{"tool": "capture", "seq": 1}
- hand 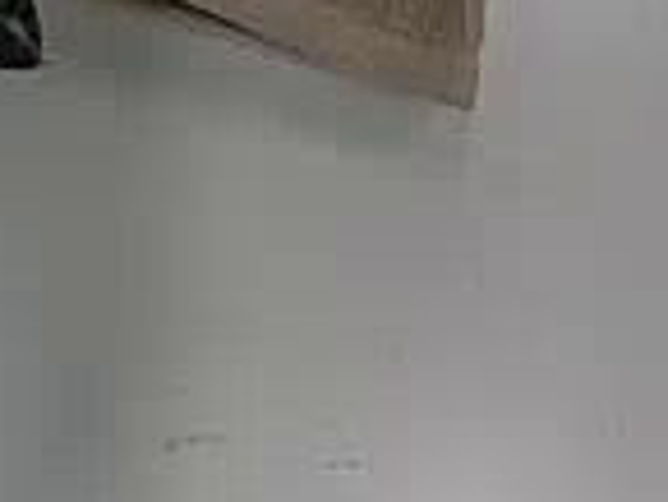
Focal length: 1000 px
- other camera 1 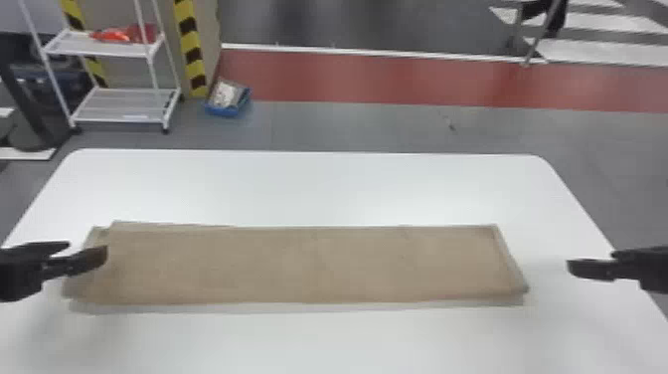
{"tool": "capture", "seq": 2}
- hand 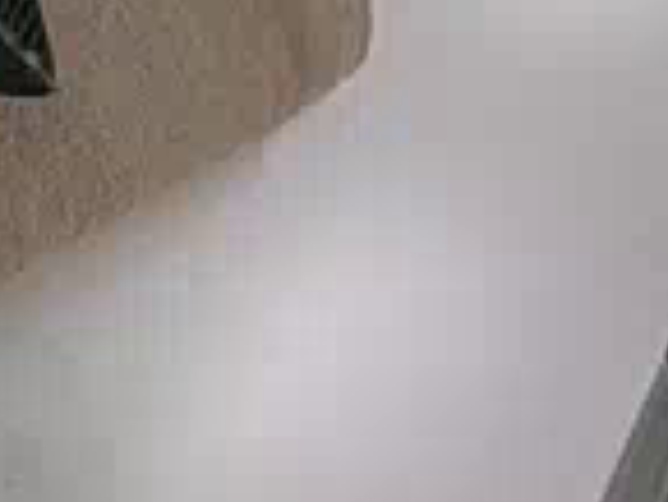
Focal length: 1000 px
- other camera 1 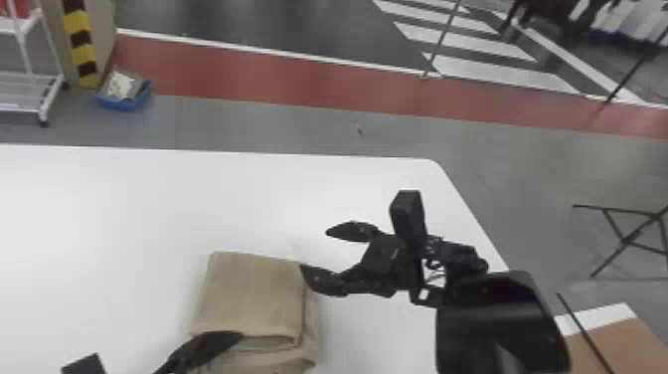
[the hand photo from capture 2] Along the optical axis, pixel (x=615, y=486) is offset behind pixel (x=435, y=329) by 1.75 meters.
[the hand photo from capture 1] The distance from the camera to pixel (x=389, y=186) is 0.32 meters.
